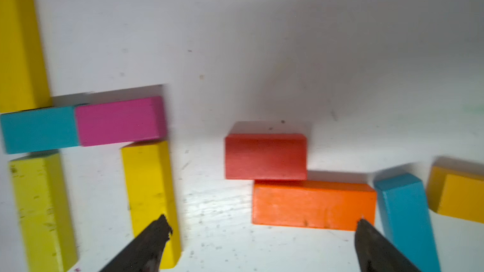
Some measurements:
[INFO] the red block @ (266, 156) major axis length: 60 mm
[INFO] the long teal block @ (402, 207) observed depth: 155 mm
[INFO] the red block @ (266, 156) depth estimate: 155 mm
